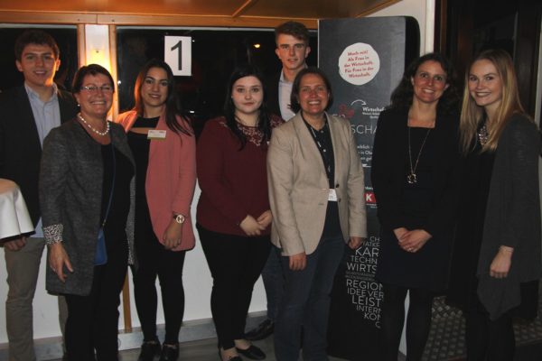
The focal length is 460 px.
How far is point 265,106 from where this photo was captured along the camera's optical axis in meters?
2.48

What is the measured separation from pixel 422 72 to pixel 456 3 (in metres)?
0.94

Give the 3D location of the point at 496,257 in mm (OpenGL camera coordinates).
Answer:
(964, -330, -1983)

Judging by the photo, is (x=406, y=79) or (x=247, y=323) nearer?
(x=406, y=79)

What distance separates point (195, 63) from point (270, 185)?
1375 mm

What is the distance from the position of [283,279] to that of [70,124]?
1577mm

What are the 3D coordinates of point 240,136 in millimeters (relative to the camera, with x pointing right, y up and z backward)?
(-156, 226, -2395)

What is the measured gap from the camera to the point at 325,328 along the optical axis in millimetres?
2510

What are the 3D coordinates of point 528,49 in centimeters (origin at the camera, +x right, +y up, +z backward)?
(219, 112, -394)

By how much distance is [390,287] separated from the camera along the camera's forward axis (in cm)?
229

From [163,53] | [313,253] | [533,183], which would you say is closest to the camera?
[533,183]

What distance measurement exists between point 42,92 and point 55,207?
83 centimetres

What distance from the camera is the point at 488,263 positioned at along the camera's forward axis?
2.01 meters

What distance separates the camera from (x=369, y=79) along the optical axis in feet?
8.58

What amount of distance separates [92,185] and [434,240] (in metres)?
1.59

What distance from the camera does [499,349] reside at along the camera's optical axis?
2061 millimetres

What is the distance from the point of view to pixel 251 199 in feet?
7.92

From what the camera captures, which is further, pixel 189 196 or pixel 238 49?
pixel 238 49

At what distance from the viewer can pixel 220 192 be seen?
2338 mm

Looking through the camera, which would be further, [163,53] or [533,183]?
[163,53]

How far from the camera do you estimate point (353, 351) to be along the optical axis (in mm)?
2795

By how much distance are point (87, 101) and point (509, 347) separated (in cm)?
218

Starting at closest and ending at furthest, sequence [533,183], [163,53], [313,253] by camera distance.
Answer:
1. [533,183]
2. [313,253]
3. [163,53]
